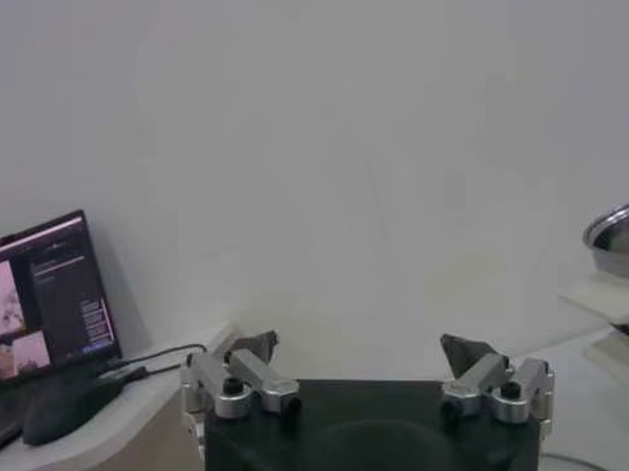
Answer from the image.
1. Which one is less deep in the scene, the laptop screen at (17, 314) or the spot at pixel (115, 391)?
the spot at pixel (115, 391)
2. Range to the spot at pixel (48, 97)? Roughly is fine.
~743 mm
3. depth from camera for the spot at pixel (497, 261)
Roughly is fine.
~640 mm
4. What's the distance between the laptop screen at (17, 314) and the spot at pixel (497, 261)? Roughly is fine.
~808 mm
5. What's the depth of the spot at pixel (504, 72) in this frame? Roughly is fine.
~606 mm
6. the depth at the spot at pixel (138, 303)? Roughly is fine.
~758 mm
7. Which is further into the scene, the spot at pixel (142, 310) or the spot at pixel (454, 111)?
the spot at pixel (142, 310)
